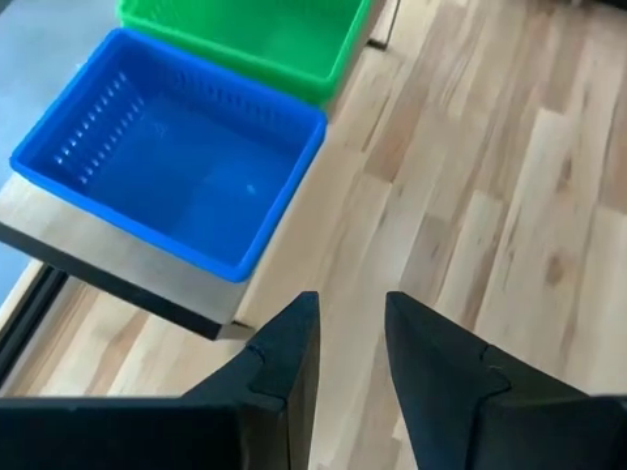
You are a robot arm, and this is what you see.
nearer item, the spot at column 97, row 312 vs the spot at column 384, row 45 ... The spot at column 97, row 312
depth at the spot at column 73, row 256 ... 298 mm
lens-to-spot at column 39, row 282 distance ... 421 mm
more remote of the spot at column 305, row 336 and the spot at column 290, row 148 ... The spot at column 290, row 148
